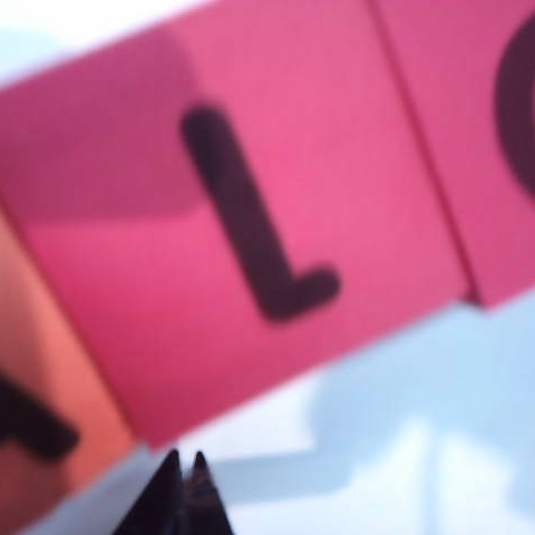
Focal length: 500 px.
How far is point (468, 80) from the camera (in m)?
0.072
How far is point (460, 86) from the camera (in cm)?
7.2
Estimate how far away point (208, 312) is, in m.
0.071
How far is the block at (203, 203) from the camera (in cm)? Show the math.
Actual span ~ 5.4 cm
Opposite edges: (49, 280), (403, 105)
Span in the image = sqrt((403 - 49)**2 + (280 - 105)**2) = 395 px
Depth = focal length * actual span / span in the image = 500 * 5.4 / 395 = 6.8 cm
